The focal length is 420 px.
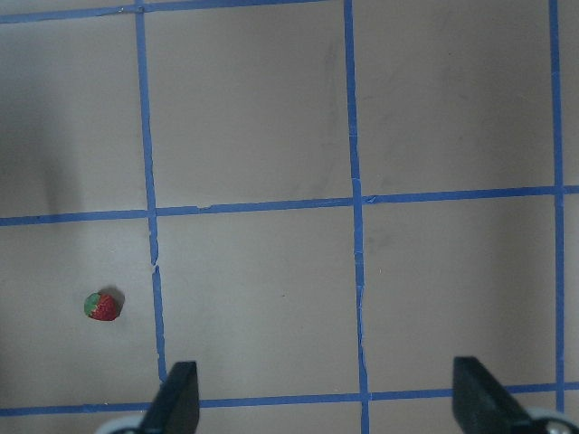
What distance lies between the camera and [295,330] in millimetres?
500

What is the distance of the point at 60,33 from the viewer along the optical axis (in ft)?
1.587

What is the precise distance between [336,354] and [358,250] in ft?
0.419

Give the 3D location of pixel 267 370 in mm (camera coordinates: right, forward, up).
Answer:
(-28, 503, -182)

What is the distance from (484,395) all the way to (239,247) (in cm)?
39.3

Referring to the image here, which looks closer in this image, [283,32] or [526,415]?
[526,415]

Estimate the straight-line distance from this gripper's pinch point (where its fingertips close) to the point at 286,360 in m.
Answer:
0.360

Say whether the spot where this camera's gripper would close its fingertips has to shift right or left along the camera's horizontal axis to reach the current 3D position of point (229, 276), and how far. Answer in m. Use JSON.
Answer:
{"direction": "left", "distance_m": 0.085}

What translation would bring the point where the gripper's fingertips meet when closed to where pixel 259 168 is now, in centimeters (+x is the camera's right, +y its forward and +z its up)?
(-4.9, 33.0, 11.6)

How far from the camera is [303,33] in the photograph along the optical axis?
0.481 meters

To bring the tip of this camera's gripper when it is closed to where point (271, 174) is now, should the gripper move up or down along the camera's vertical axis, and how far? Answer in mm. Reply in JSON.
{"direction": "up", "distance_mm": 110}

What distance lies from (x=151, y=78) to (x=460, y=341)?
0.477m

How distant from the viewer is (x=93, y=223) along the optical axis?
19.54 inches

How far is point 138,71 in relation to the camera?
48.6cm

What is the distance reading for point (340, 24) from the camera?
0.480m

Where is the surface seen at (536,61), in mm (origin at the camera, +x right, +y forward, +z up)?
(283, 479, 181)

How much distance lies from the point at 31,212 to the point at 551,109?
62.0cm

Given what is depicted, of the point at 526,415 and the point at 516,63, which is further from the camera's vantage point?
the point at 516,63

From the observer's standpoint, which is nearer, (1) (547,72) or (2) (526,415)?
(2) (526,415)

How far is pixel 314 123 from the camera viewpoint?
1.597 feet

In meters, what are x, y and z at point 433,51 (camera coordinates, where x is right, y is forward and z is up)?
(0.164, 0.480, 0.192)

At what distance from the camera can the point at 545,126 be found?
0.483 m

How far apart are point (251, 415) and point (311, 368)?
9.4 centimetres

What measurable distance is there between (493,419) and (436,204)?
1.307 feet

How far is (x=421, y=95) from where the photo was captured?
48.4 centimetres
